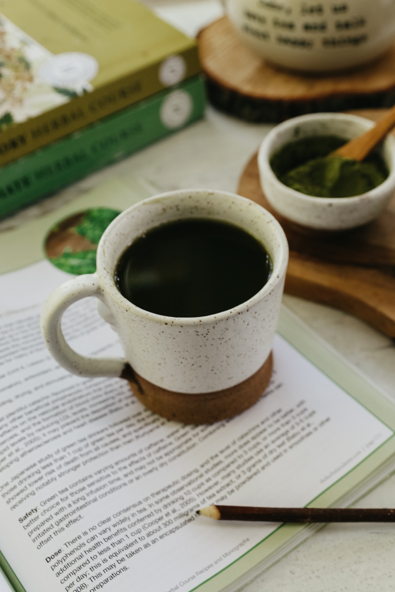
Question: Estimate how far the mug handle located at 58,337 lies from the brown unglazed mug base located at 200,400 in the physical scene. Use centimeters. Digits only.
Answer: 8.0

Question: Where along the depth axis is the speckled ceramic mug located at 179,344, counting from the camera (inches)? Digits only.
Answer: 14.3

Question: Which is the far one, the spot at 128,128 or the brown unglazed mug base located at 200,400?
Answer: spot at 128,128

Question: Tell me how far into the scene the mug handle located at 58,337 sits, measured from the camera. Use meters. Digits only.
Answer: 0.386

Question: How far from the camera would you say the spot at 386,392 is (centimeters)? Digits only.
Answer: 43.8

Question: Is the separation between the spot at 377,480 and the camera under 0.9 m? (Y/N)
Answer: Y

